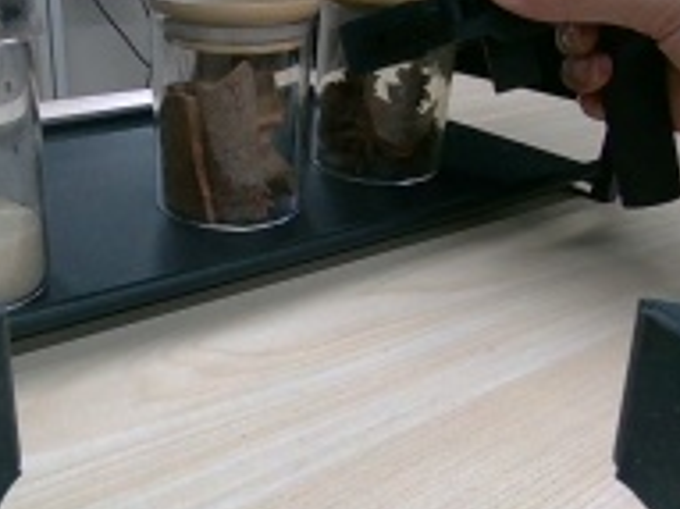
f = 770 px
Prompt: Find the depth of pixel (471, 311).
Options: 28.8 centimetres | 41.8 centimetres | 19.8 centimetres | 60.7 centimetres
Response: 28.8 centimetres

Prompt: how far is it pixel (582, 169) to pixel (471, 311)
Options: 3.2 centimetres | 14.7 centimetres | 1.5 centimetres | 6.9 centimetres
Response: 14.7 centimetres

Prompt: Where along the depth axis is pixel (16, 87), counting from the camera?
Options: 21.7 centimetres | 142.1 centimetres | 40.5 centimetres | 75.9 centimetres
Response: 21.7 centimetres

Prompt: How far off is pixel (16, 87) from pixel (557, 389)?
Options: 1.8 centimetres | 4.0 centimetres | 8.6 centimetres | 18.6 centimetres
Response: 18.6 centimetres

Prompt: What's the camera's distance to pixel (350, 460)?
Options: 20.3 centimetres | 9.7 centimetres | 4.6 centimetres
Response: 20.3 centimetres

